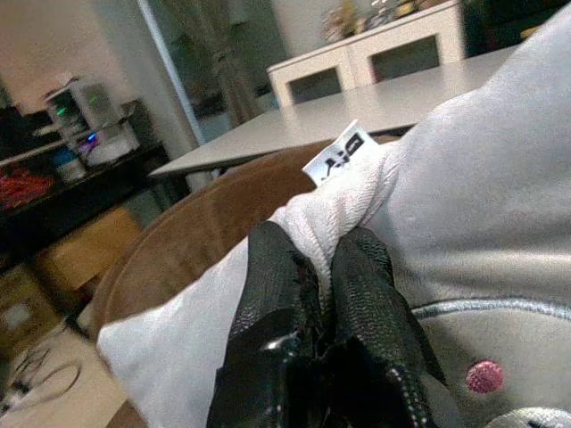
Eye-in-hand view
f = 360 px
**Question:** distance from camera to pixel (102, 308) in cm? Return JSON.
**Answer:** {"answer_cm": 69.9}

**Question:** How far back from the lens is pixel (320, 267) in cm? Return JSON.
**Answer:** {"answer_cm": 7.9}

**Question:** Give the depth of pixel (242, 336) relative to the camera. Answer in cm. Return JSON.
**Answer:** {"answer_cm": 6.1}

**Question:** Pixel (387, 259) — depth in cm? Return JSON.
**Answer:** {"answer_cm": 8.0}

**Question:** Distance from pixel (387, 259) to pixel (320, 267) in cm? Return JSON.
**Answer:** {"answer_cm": 1.5}

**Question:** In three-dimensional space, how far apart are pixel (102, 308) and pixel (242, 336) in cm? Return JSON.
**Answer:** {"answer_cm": 74.3}

